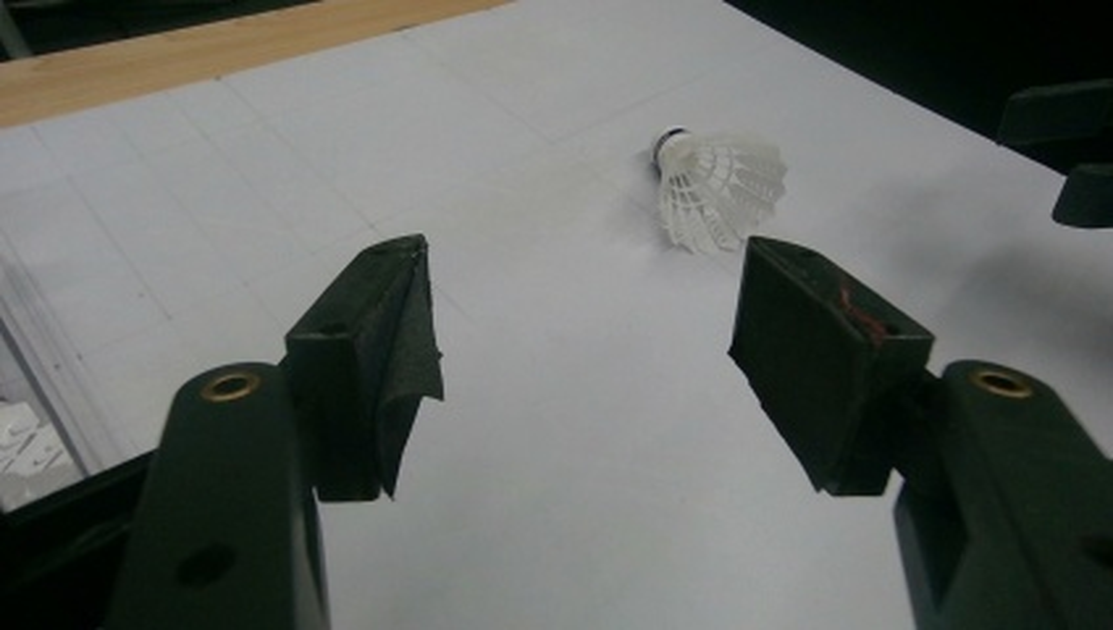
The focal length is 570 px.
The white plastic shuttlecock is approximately 2.3 inches in width.
